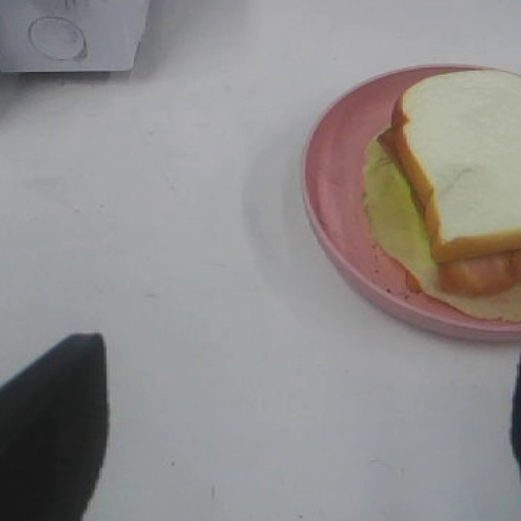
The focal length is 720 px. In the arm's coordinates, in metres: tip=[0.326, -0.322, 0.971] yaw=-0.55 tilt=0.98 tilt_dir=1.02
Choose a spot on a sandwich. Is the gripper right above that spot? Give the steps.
Sandwich: at (488, 200)
Spot straight below the gripper: below the picture
Gap right in the picture ≈ 0.103 m
Gap up in the picture ≈ 0.184 m
Picture right, in the arm's axes = (cos(yaw), sin(yaw)) = (cos(-0.55), sin(-0.55)) = (0.853, -0.523)
Picture up, in the arm's axes = (-sin(yaw), cos(yaw)) = (0.523, 0.853)
Move = gap right × picture right + gap up × picture up = 0.103 × (0.853, -0.523) + 0.184 × (0.523, 0.853) = (0.184, 0.103) m
New position = tip + move = (0.326, -0.322) + (0.184, 0.103) = (0.510, -0.219) m
Distance to move = √(0.184² + 0.103²) = 0.211 m
Lined up (within 0.02 m)? 0.211 ≥ 0.02, so no
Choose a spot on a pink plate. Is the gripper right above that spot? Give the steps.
Pink plate: at (334, 153)
Spot straight below the gripper: below the picture
Gap right in the picture ≈ 0.021 m
Gap up in the picture ≈ 0.251 m
Picture right, in the arm's axes = (cos(yaw), sin(yaw)) = (cos(-0.55), sin(-0.55)) = (0.853, -0.523)
Picture up, in the arm's axes = (-sin(yaw), cos(yaw)) = (0.523, 0.853)
Move = gap right × picture right + gap up × picture up = 0.021 × (0.853, -0.523) + 0.251 × (0.523, 0.853) = (0.149, 0.203) m
New position = tip + move = (0.326, -0.322) + (0.149, 0.203) = (0.475, -0.119) m
Distance to move = √(0.149² + 0.203²) = 0.252 m
Lined up (within 0.02 m)? 0.252 ≥ 0.02, so no
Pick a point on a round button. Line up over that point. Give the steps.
Round button: at (56, 38)
Spot straight below the gripper: below the picture
Gap right in the picture ≈ -0.164 m
Gap up in the picture ≈ 0.324 m
Picture right, in the arm's axes = (cos(yaw), sin(yaw)) = (cos(-0.55), sin(-0.55)) = (0.853, -0.523)
Picture up, in the arm's axes = (-sin(yaw), cos(yaw)) = (0.523, 0.853)
Move = gap right × picture right + gap up × picture up = -0.164 × (0.853, -0.523) + 0.324 × (0.523, 0.853) = (0.030, 0.362) m
New position = tip + move = (0.326, -0.322) + (0.030, 0.362) = (0.356, 0.040) m
Distance to move = √(0.030² + 0.362²) = 0.363 m
Lined up already (within 0.02 m)? 0.363 ≥ 0.02, so no
